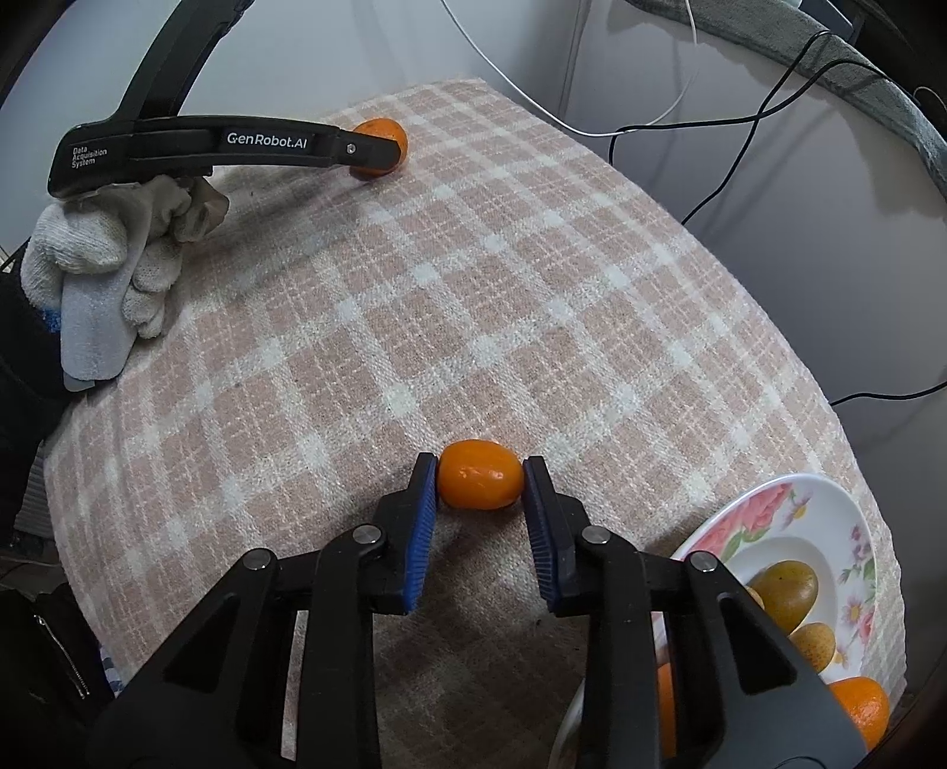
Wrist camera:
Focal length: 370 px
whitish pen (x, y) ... No whitish pen in view
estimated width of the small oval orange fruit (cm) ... 2.8
